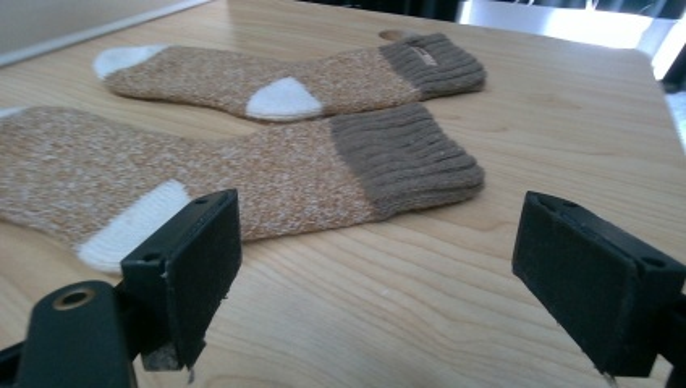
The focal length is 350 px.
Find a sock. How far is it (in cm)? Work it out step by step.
Location: (418, 68)
Endpoints: (109, 87), (485, 72)
Apparent span = √((485 − 109)² + (87 − 72)²) = 376 px
True span ≈ 29.8 cm
Depth = focal length × true span / apparent span = 350 × 29.8 / 376 = 27.7 cm
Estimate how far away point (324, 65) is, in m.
0.30
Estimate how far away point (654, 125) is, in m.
0.25
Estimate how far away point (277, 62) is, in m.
0.31
